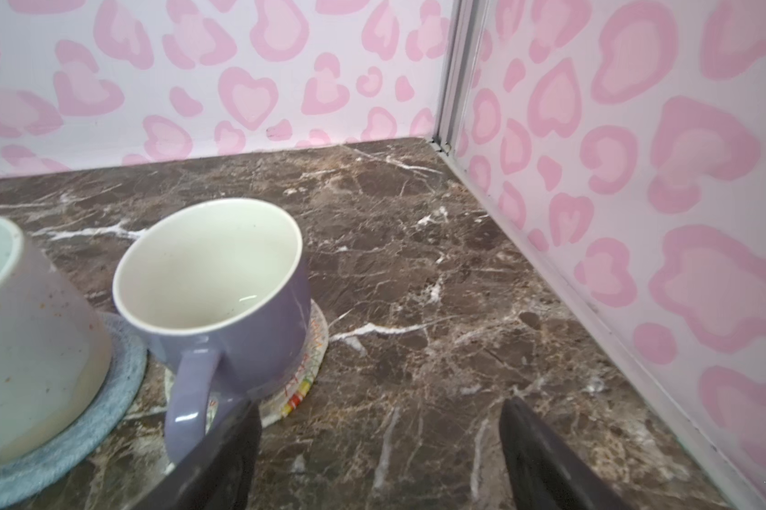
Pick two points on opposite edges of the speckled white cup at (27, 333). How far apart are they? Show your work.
Physical size ≈ 10.2 cm
Edges: (27, 238), (27, 451)
Size in pixels = 451 - 238 = 213 px
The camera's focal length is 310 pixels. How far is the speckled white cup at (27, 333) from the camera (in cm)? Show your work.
Distance from the camera = focal length · physical size / size in pixels = 310 · 10.2 / 213 = 14.8 cm
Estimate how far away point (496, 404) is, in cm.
20.2
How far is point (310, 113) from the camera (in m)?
0.45
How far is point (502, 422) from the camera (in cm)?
9.3
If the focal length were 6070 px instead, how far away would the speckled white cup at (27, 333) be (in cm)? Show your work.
Distance from the camera = focal length · physical size / size in pixels = 6070 · 10.2 / 213 = 290.7 cm
